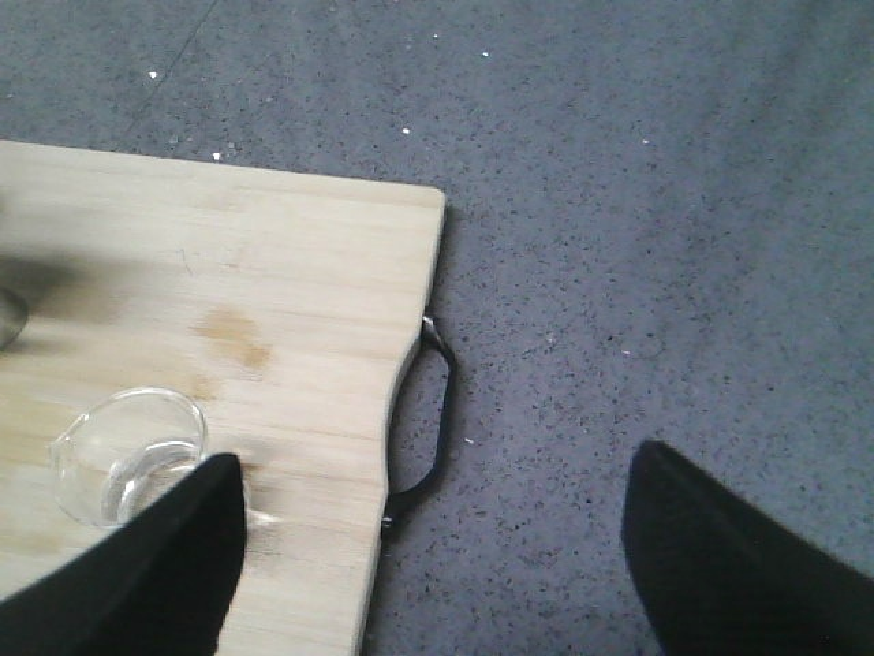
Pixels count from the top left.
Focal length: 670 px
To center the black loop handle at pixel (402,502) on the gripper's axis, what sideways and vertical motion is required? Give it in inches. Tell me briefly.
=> 0.6 inches left and 3.9 inches down, then it's aligned.
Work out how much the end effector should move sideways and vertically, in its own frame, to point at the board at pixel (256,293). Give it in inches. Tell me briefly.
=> You'd move 3.6 inches left and 1.4 inches down.
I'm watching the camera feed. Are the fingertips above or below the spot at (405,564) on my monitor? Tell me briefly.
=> In the camera image, the fingertips are above the spot at (405,564).
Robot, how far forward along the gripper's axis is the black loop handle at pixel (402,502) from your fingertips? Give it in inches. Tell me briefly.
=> 5.3 inches from the fingertips.
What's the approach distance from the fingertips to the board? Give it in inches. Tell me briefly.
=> 8.6 inches forward.
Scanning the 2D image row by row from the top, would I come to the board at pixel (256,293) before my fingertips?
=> Yes.
